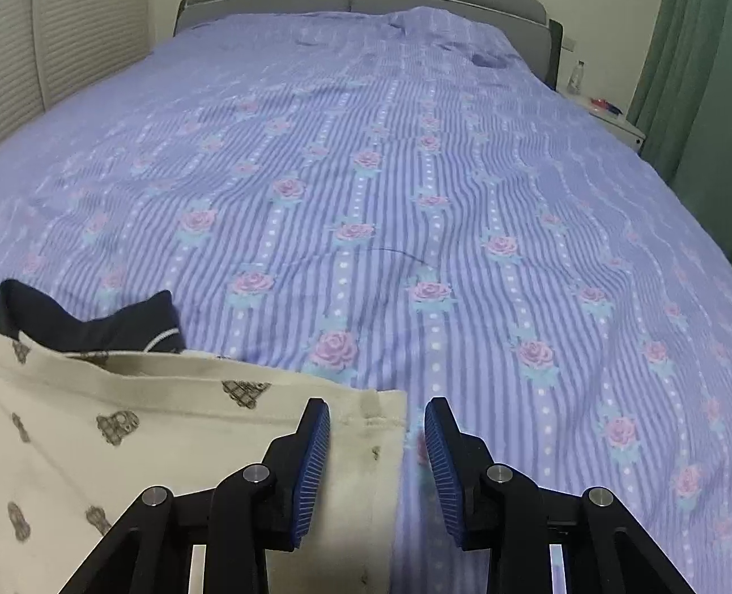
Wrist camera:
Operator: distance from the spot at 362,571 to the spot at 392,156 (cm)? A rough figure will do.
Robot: 29 centimetres
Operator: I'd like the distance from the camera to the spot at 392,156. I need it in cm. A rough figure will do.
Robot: 28 centimetres
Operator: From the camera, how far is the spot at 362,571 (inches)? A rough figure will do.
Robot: 4 inches
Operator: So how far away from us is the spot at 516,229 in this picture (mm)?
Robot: 232 millimetres
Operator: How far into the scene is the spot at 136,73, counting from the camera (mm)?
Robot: 649 millimetres
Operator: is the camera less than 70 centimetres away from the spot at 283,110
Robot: yes
